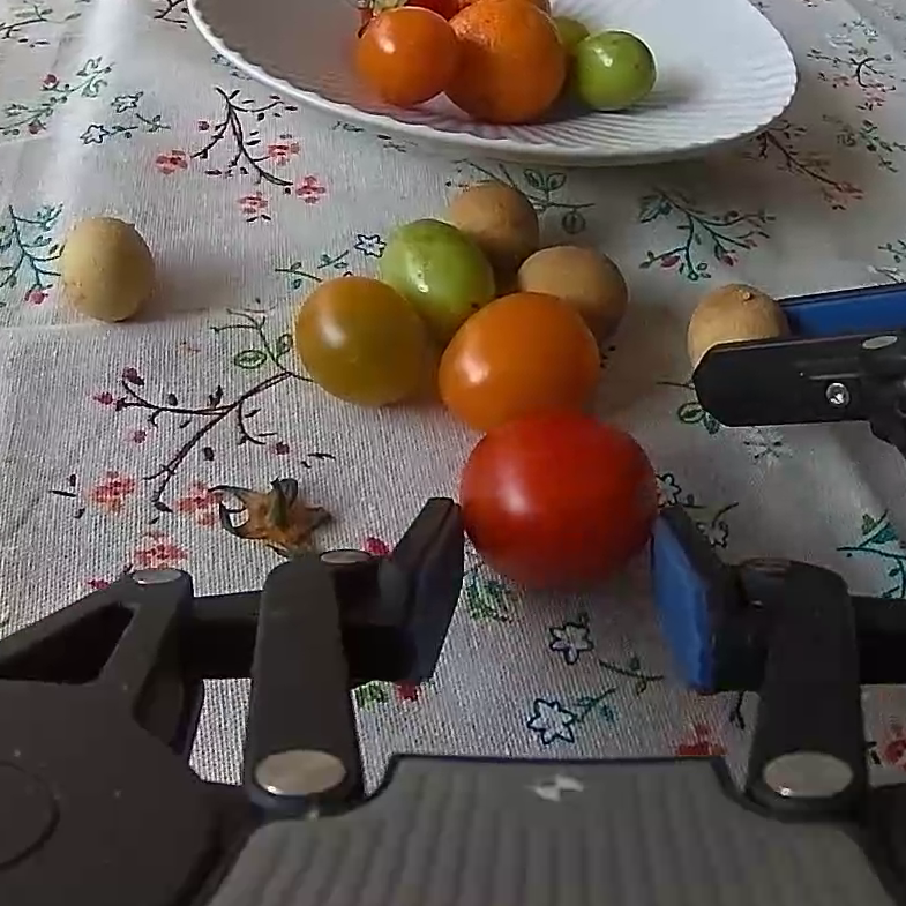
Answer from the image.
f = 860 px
[request] Suppose a haze effect is added that grows stronger toward the top of the picture; which of the green fruit located at (x=616, y=75) or the orange tomato located at (x=521, y=356) looks hazier?
[reply] The green fruit
[request] Which is safer from a crop that removes the bottom part of the photo, the glossy red cherry tomato located at (x=559, y=496) or the orange tomato located at (x=521, y=356)?
[reply] The orange tomato
[request] From which side should air be blown at the green fruit located at (x=616, y=75) to move it away from the photo's middle, left or right?
[reply] Left
[request] In pixel coordinates where y counts downward from the top row, which of the glossy red cherry tomato located at (x=559, y=496) or the green fruit located at (x=616, y=75) has the smaller y value?
[reply] The green fruit
